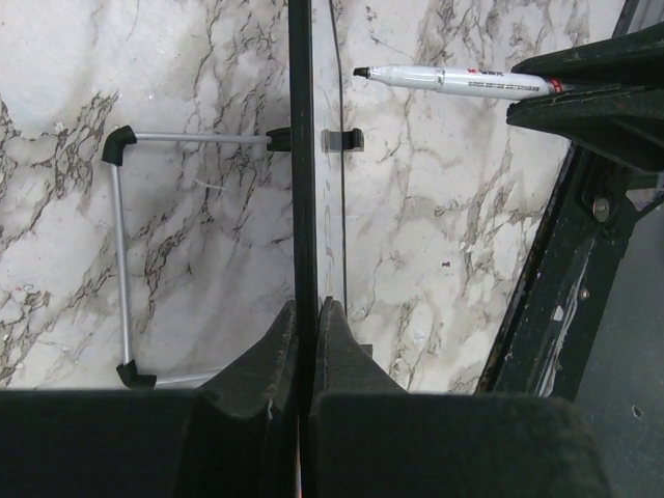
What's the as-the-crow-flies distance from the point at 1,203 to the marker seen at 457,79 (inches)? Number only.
9
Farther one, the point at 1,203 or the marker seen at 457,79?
point at 1,203
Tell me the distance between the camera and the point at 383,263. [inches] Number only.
14
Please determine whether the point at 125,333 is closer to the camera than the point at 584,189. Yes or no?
yes
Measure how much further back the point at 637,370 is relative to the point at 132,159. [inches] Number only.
11
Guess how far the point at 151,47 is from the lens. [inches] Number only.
11
